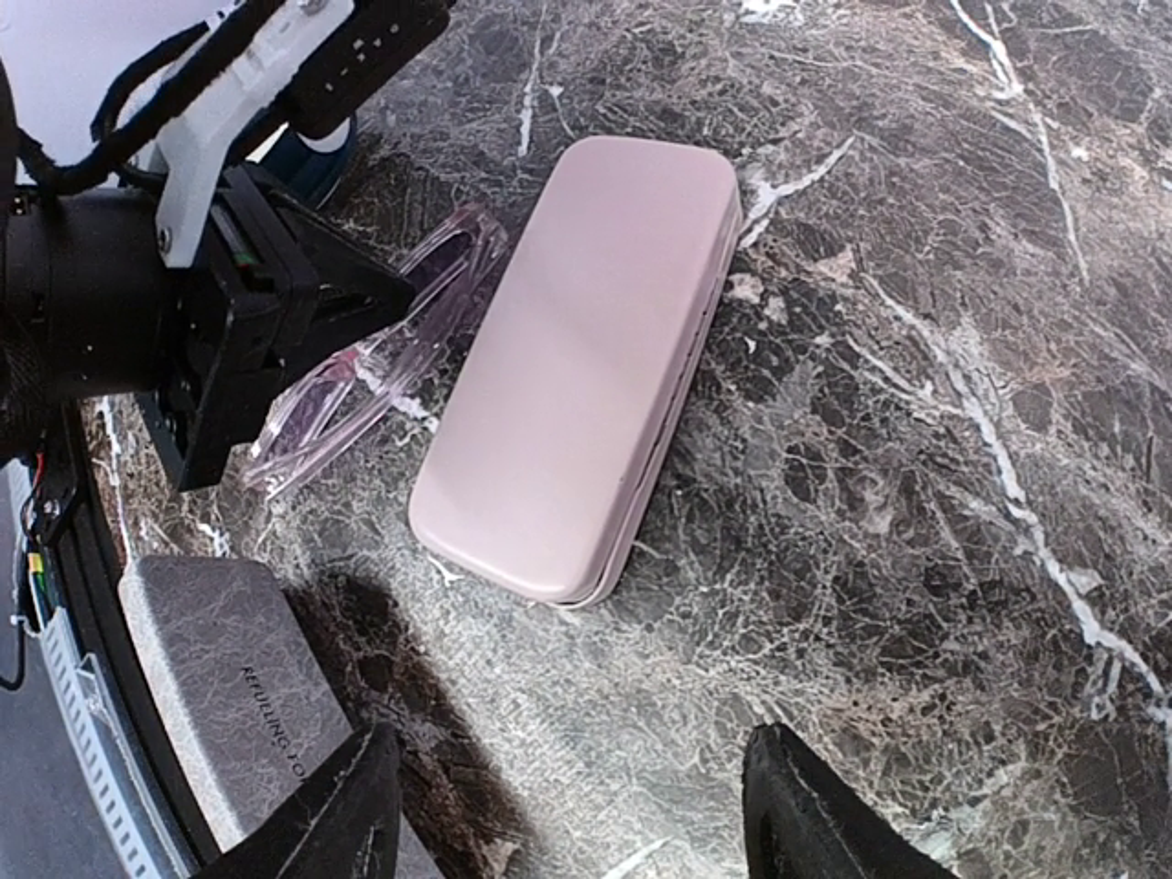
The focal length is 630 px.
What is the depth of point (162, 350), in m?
0.133
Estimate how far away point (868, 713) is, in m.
0.167
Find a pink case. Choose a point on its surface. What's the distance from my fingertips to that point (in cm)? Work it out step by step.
Where the fingertips would meet: pixel (571, 759), depth ≈ 9.4 cm
Pink case: pixel (539, 475), depth ≈ 19.1 cm
Forward = object depth - fingertip depth = 19.1 - 9.4 = 9.7 cm
Right of the fingertips ≈ -0.9 cm
Down from the fingertips ≈ -4.1 cm
Total distance = √(forward² + right² + down²) = √(9.7² + (-0.9)² + (-4.1)²) = 10.6 cm
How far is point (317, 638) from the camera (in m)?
0.242
